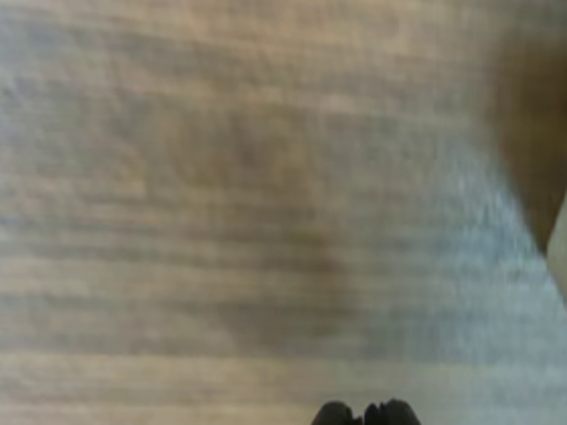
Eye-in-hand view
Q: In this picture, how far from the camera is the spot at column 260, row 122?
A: The camera is 0.076 m from the spot at column 260, row 122.
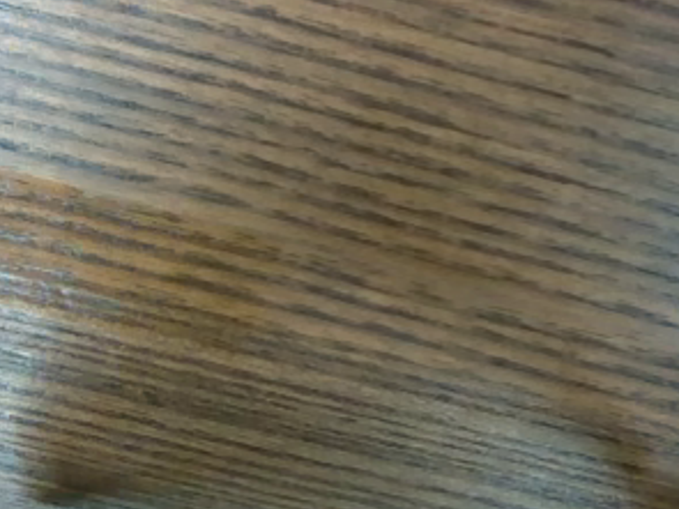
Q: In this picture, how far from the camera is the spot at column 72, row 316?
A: The camera is 0.097 m from the spot at column 72, row 316.
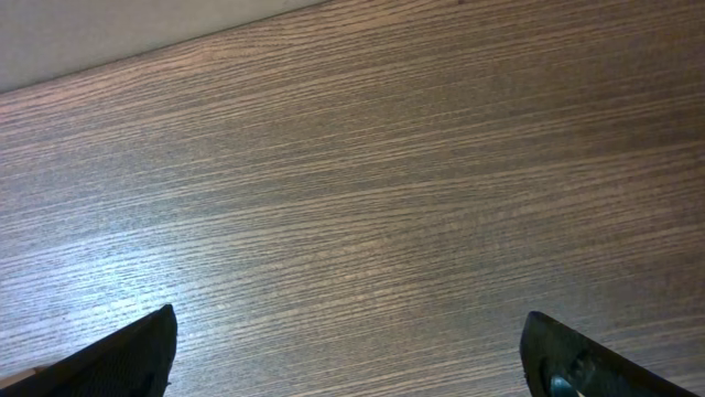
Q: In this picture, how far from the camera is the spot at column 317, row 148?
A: The camera is 0.206 m from the spot at column 317, row 148.
